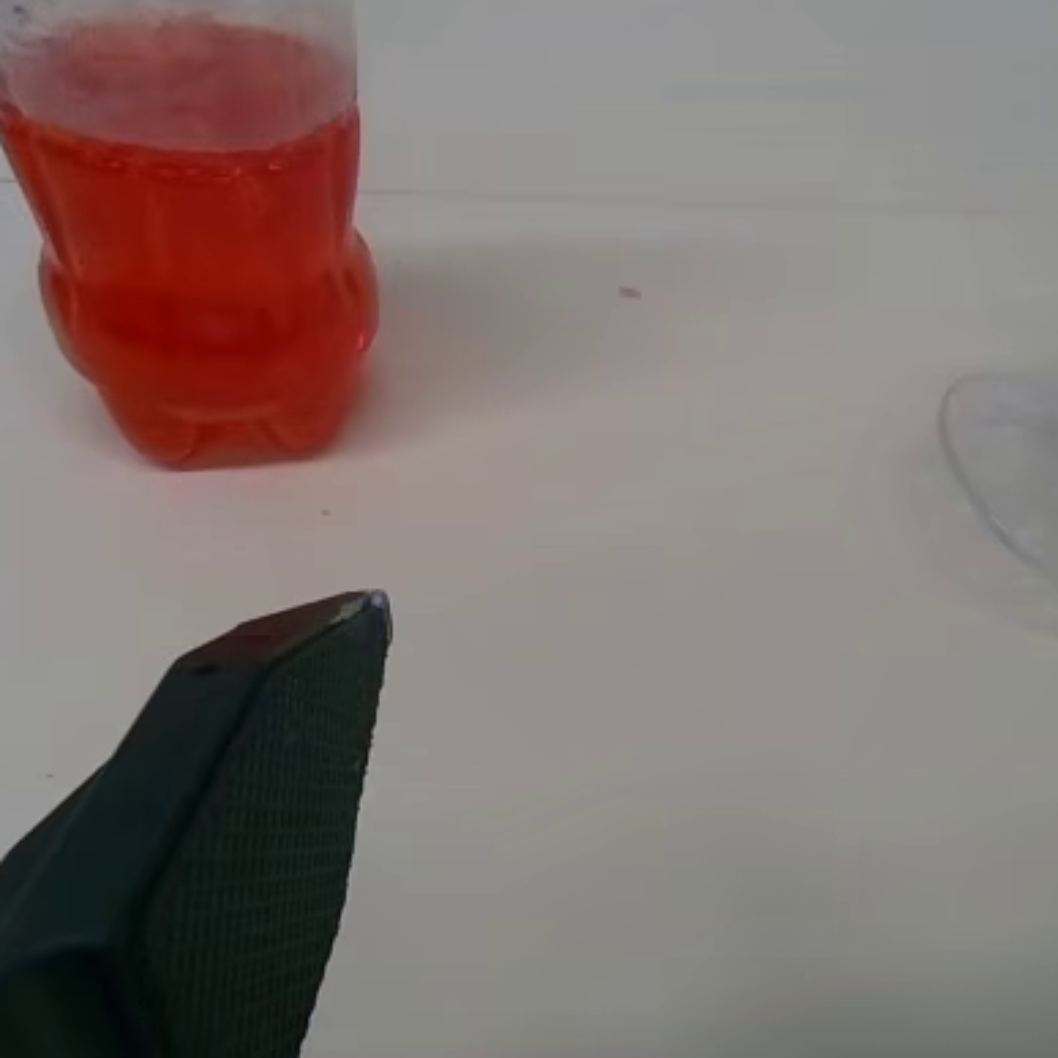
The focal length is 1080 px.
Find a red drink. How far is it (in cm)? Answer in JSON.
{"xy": [181, 151], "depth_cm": 17.0}
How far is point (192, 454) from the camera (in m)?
0.213
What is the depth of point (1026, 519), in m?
0.236
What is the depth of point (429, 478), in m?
0.222
